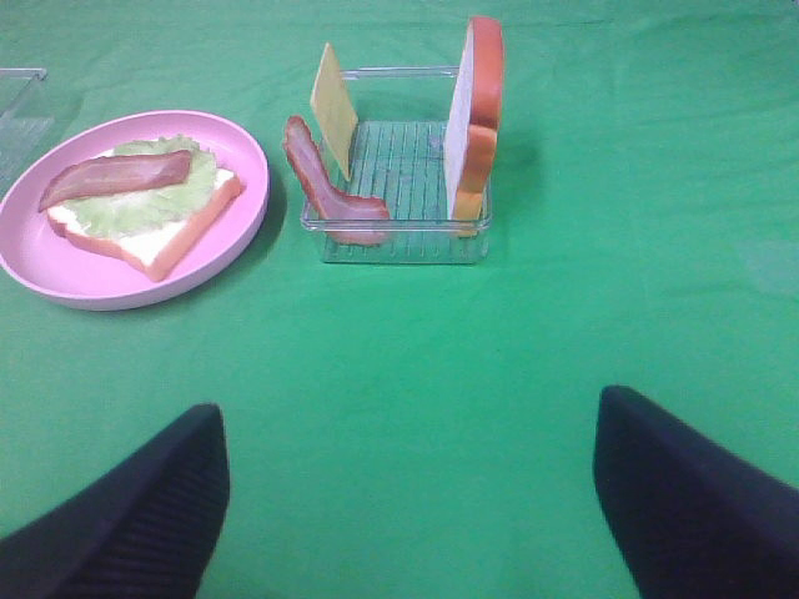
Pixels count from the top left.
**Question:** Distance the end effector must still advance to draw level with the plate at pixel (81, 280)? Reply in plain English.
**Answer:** Roughly 34.1 cm.

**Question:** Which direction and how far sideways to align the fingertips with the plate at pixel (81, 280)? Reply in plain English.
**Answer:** Probably 23.1 cm to the left.

